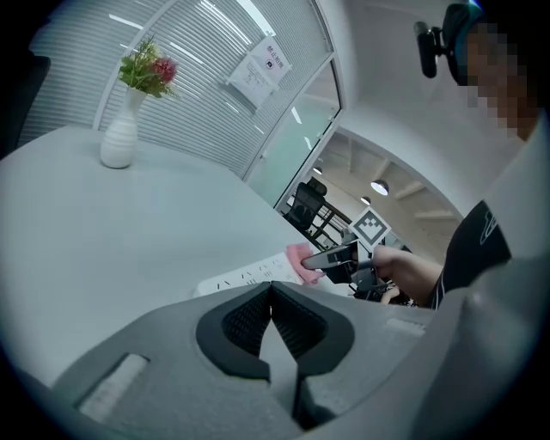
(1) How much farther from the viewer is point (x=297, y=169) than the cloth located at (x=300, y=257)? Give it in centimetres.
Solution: 170.4
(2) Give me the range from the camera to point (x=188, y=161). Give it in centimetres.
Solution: 56.0
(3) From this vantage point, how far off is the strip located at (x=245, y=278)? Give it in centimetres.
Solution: 17.9
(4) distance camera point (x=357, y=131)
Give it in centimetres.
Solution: 164.5
